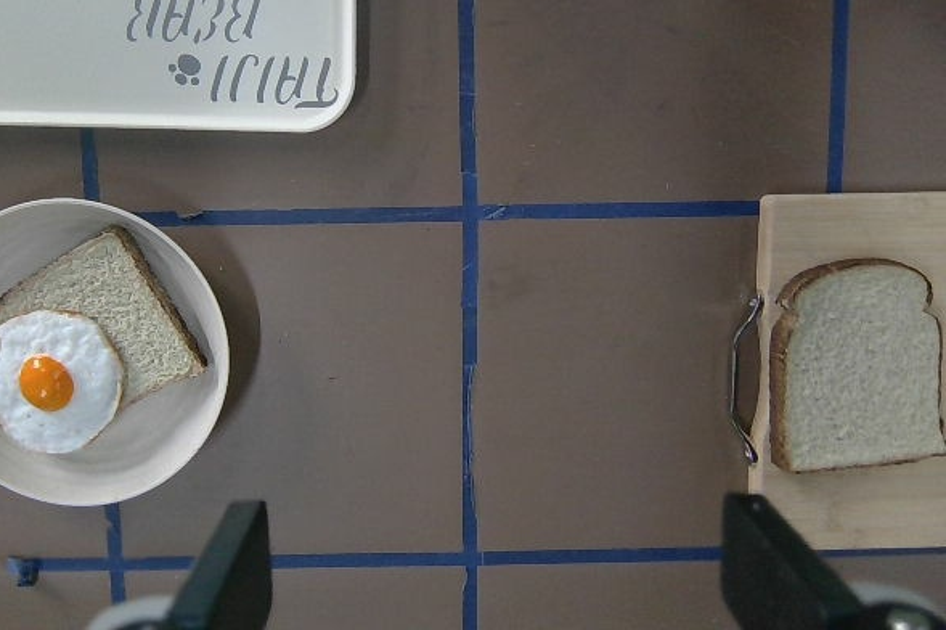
<question>Looking at this frame, should the TCP go left to align with the bread at (855, 339)?</question>
<answer>No.</answer>
<question>How far does the hand need to go straight ahead to be even with the bread at (855, 339)?</question>
<answer>30.9 centimeters.</answer>
